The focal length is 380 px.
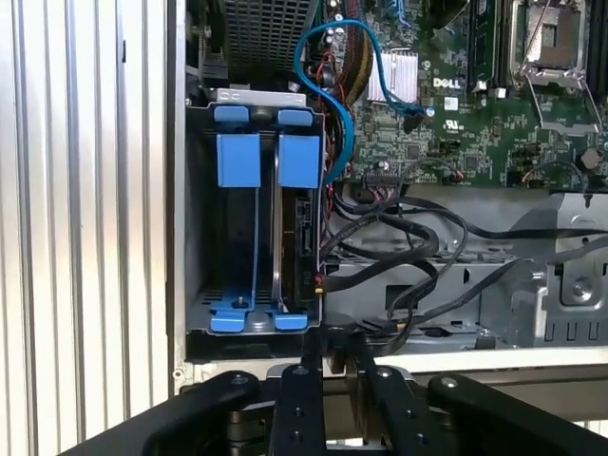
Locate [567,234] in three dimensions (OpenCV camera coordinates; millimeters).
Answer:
(194, 1, 273)

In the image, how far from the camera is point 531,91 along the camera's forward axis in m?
0.343

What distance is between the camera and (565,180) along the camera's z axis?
365 mm

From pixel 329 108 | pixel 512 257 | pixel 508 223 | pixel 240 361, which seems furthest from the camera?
pixel 508 223

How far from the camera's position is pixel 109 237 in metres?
0.318

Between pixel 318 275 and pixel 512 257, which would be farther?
pixel 512 257

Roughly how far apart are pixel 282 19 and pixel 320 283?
0.488 feet

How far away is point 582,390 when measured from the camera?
207 mm

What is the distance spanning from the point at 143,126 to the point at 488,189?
0.325 m

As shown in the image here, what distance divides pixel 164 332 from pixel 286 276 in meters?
0.183

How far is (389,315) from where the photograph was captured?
259 mm

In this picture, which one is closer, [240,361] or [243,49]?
[240,361]

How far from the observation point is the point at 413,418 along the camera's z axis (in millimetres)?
82

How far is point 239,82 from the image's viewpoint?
311mm

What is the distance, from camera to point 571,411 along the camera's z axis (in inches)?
8.14

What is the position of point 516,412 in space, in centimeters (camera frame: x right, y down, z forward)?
(4.8, 4.0, 8.3)

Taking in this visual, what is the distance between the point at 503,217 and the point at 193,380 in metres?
0.328

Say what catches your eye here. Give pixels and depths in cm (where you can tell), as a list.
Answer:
- disk (299, 160): 19.0 cm
- blue cable (298, 56)
- motherboard (456, 123): 34.6 cm
